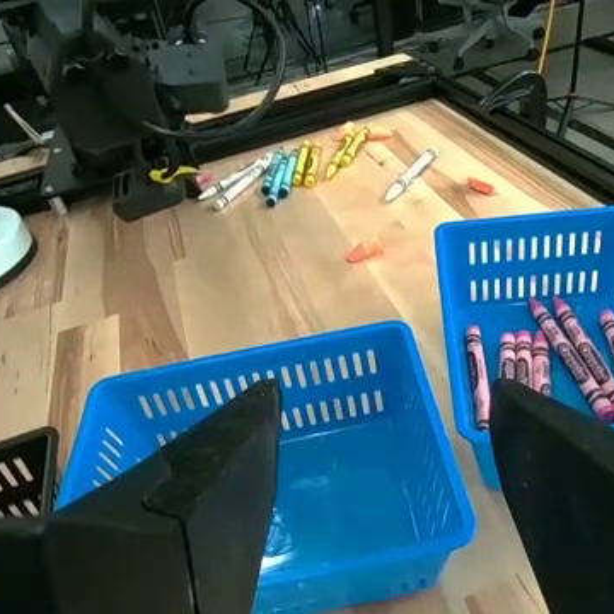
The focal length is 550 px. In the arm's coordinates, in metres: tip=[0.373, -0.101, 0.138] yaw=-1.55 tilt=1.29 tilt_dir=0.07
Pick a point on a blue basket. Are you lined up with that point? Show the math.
Blue basket: at (374, 519)
Spot straight below the gripper: below the image
Error right in the image ≈ -0.019 m
Error up in the image ≈ 0.064 m
Image right, in the arm's axes = (cos(yaw), sin(yaw)) = (cos(-1.55), sin(-1.55)) = (0.021, -1.000)
Image up, in the arm's axes = (-sin(yaw), cos(yaw)) = (1.000, 0.021)
Move = error right × image right + error up × image up = -0.019 × (0.021, -1.000) + 0.064 × (1.000, 0.021) = (0.064, 0.020) m
Goal = tip + move = (0.373, -0.101) + (0.064, 0.020) = (0.437, -0.081) m
Length of the move = √(0.064² + 0.020²) = 0.067 m
Lined up (within 0.02 m)? 0.067 ≥ 0.02, so no
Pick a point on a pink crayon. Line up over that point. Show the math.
Pink crayon: at (590, 389)
Spot straight below the gripper: below the image
Error right in the image ≈ 0.095 m
Error up in the image ≈ 0.120 m
Image right, in the arm's axes = (cos(yaw), sin(yaw)) = (cos(-1.55), sin(-1.55)) = (0.021, -1.000)
Image up, in the arm's axes = (-sin(yaw), cos(yaw)) = (1.000, 0.021)
Move = error right × image right + error up × image up = 0.095 × (0.021, -1.000) + 0.120 × (1.000, 0.021) = (0.122, -0.092) m
Goal = tip + move = (0.373, -0.101) + (0.122, -0.092) = (0.495, -0.193) m
Length of the move = √(0.122² + (-0.092)²) = 0.153 m
Lined up before moving (within 0.02 m)? 0.153 ≥ 0.02, so no
